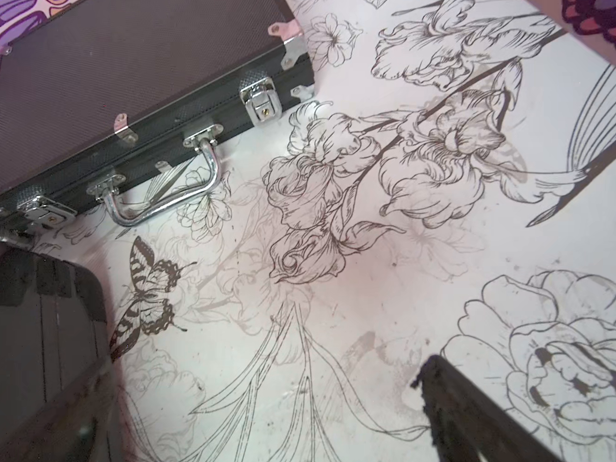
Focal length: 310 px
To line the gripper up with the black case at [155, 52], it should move 9.5 centimetres to the left and 7.2 centimetres up.
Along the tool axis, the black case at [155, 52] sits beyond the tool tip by 22.0 centimetres.
